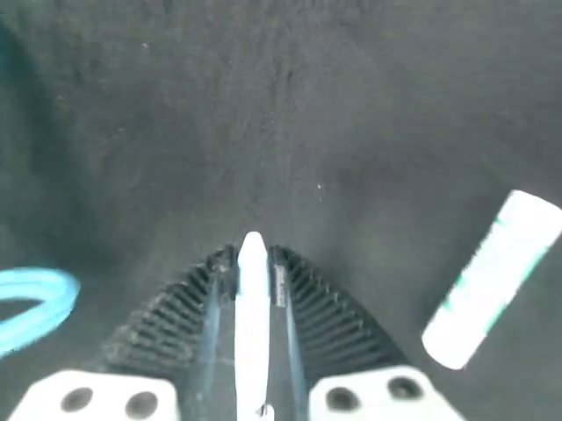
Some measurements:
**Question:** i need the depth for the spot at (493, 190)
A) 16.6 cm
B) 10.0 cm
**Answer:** A) 16.6 cm

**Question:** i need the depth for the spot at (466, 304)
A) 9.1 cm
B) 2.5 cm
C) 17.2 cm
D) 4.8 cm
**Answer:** C) 17.2 cm

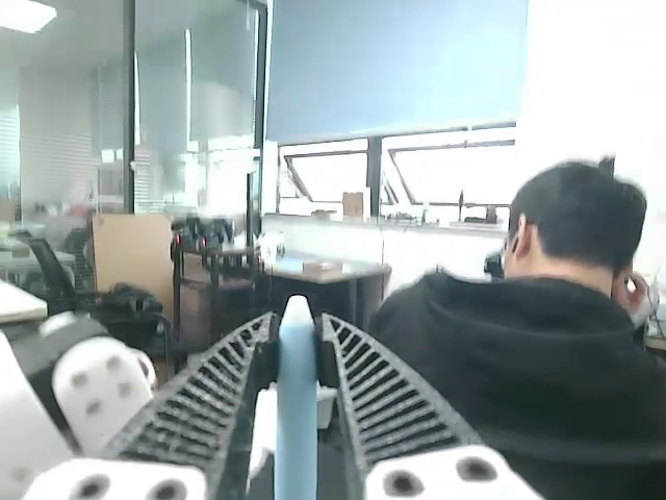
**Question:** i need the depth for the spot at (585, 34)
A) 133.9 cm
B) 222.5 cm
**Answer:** B) 222.5 cm

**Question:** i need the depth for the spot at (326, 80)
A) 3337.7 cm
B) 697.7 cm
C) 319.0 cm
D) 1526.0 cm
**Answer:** C) 319.0 cm

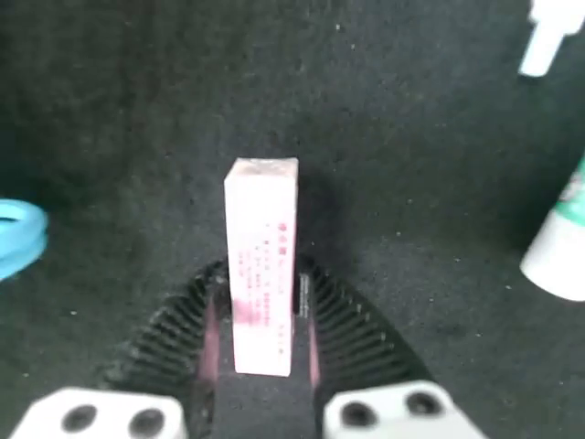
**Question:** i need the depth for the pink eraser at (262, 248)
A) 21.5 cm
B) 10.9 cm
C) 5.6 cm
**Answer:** B) 10.9 cm

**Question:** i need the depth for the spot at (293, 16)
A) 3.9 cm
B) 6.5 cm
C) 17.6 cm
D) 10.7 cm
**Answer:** D) 10.7 cm

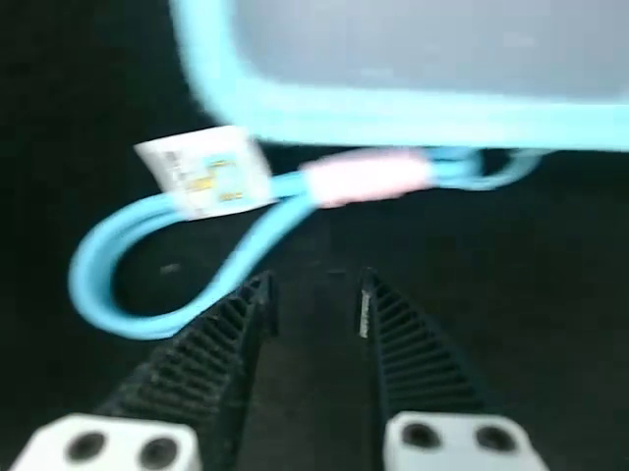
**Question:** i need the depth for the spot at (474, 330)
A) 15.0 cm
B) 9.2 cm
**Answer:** A) 15.0 cm

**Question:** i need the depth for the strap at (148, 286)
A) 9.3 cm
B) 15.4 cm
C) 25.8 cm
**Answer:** B) 15.4 cm

